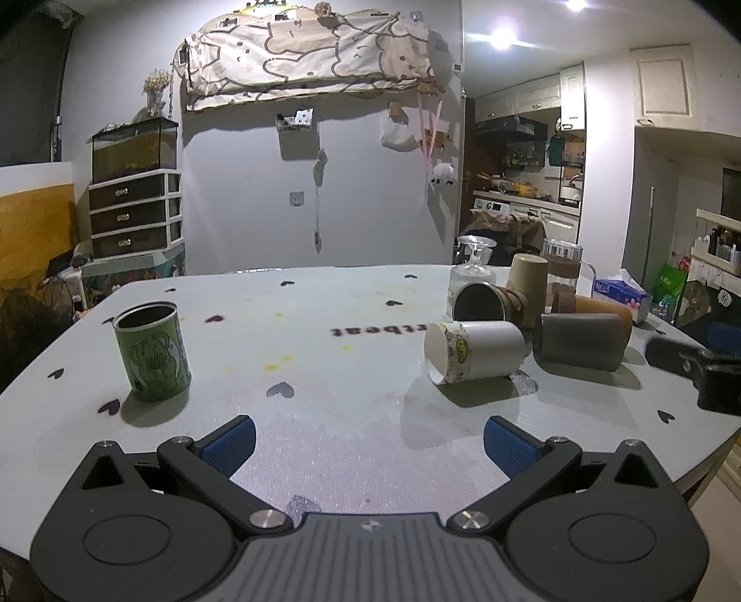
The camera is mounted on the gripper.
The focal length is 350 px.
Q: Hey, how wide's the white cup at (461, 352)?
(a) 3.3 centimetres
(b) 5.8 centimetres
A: b
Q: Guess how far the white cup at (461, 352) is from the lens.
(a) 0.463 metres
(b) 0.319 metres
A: b
